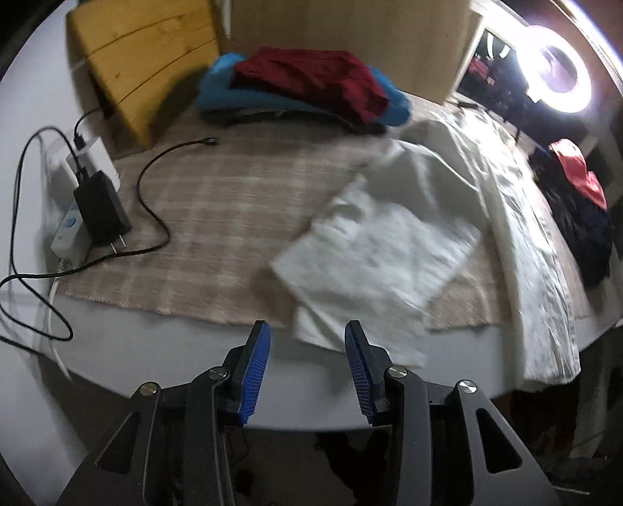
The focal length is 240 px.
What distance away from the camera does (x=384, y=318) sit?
0.547 ft

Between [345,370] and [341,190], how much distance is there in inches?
6.13

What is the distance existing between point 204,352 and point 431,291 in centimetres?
18.1

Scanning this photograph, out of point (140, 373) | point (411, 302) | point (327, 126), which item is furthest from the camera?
point (327, 126)

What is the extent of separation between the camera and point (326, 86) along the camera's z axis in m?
0.218

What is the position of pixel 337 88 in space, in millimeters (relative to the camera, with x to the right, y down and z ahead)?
(35, -200, 218)

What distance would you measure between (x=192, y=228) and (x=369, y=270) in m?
0.147

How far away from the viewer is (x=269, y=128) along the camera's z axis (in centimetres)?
25.4

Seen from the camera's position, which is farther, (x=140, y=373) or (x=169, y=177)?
(x=169, y=177)

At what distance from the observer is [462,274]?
0.193 meters

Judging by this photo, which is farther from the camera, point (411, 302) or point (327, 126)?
point (327, 126)

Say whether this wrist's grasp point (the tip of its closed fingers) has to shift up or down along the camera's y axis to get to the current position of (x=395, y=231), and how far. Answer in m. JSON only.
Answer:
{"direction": "up", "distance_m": 0.064}

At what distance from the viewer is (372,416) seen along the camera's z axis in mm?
63

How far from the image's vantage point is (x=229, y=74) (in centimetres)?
21.3

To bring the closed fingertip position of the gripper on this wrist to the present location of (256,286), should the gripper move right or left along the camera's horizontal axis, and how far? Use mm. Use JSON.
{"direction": "left", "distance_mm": 36}

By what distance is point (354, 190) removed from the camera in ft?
0.698

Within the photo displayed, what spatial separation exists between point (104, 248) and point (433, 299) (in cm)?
29.9

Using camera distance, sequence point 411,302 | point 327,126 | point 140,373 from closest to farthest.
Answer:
1. point 140,373
2. point 411,302
3. point 327,126

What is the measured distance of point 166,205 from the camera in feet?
0.623

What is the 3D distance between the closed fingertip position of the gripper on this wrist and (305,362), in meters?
0.035

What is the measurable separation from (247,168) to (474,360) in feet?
0.904

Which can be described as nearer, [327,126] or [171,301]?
[171,301]

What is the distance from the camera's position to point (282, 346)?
0.496 feet

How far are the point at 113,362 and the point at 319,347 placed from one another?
160mm

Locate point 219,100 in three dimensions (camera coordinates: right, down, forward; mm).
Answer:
(-104, -193, 221)

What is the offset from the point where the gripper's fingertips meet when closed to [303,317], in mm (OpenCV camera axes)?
(-2, 2, 29)

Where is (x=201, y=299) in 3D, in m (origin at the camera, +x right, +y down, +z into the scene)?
(-0.075, 0.025, 0.157)
